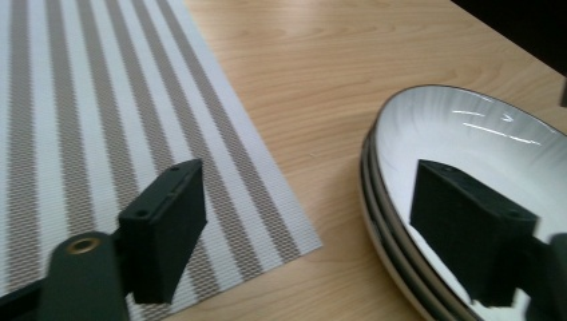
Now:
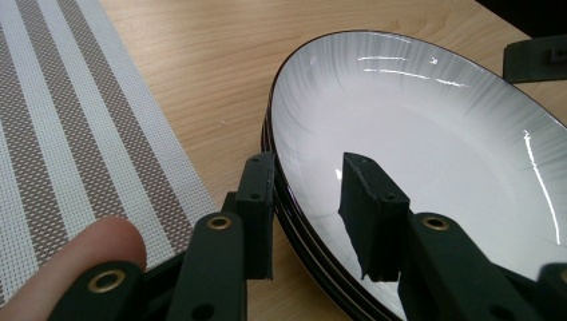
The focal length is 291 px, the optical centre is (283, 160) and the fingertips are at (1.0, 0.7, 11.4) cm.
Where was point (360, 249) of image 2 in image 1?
[459, 269]
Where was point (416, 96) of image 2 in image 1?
[480, 145]
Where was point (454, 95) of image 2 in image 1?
[518, 149]
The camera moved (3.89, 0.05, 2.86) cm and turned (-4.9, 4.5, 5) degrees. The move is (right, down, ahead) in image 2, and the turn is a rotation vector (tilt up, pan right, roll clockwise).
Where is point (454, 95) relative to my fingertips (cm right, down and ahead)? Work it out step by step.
Same point in image 1: (518, 149)
Lens distortion: small
Corrected for the turn = (518, 149) rotated by (4.9, -4.5, -5) degrees = (482, 107)
Shift in x = 482 − 454 = 28 px
Pixels from centre = 482 − 283 = 199 px
Depth = (focal length × move right − pixels from centre × move ahead) ÷ shift = (291 × 3.89 − 199 × 2.86) ÷ 28 = (1131.99 − 569.14) ÷ 28 = 562.85 ÷ 28 = 20.1 cm
Right of the camera = (x − centre x) × depth ÷ focal length = (454 − 283) × 20.1 ÷ 291 = 11.8 cm
Down from the camera = (y − centre y) × depth ÷ focal length = (95 − 160) × 20.1 ÷ 291 = -4.5 cm
Offset = (right, down, depth) − fingertips = (11.8, -4.5, 20.1) − (1.0, 0.7, 11.4) = (10.8, -5.2, 8.7) cm
If I closed now, would that point be between the fingertips? no
